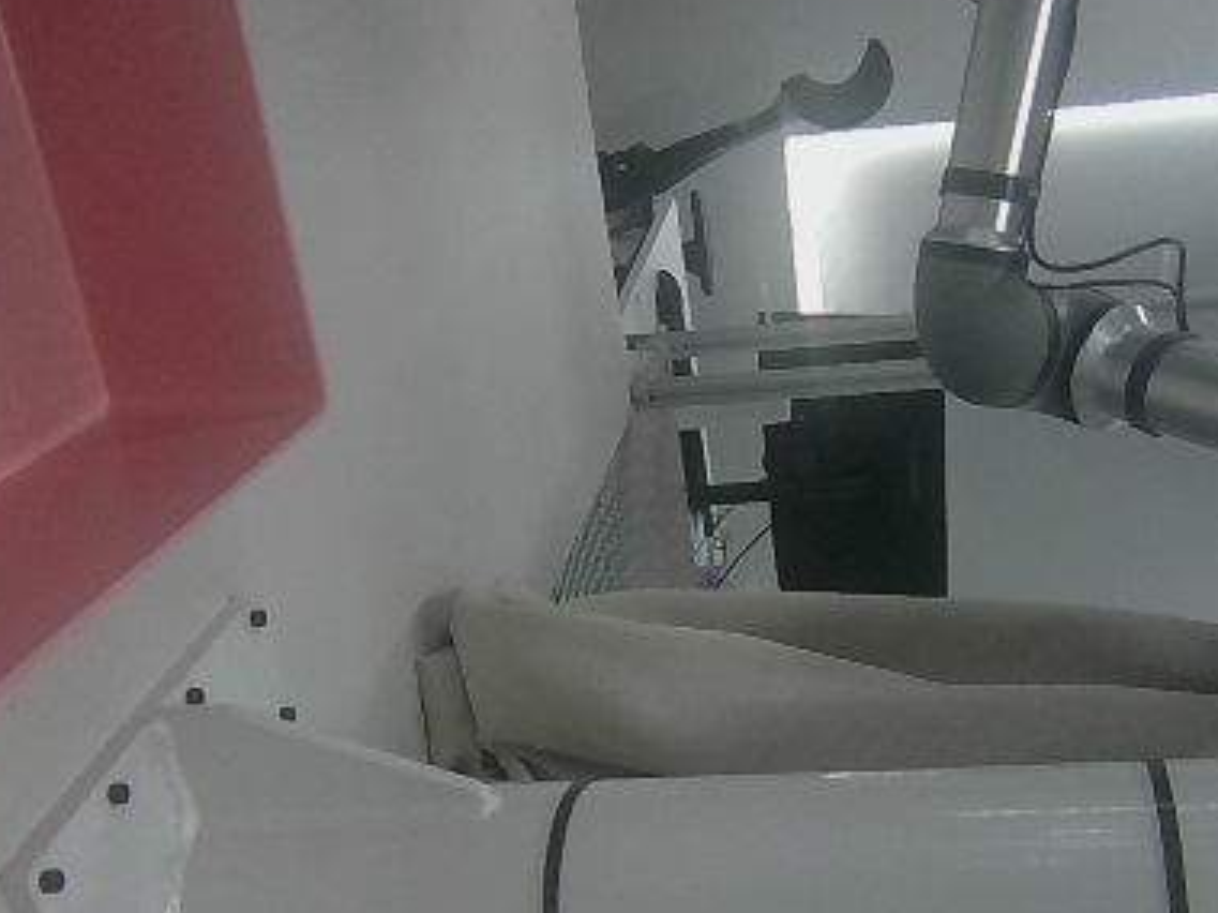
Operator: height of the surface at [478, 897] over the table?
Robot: 16.1 centimeters.
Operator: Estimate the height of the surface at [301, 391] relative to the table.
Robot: 9.3 centimeters.
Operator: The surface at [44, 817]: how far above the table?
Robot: 0.0 centimeters.
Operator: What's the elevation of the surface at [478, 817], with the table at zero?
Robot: 15.7 centimeters.
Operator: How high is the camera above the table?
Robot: 36.7 centimeters.
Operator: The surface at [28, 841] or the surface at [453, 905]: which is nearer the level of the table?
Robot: The surface at [28, 841].
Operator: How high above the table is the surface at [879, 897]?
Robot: 33.6 centimeters.
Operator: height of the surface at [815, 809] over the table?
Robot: 30.9 centimeters.
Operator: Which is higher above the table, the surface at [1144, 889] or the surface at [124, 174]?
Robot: The surface at [1144, 889].
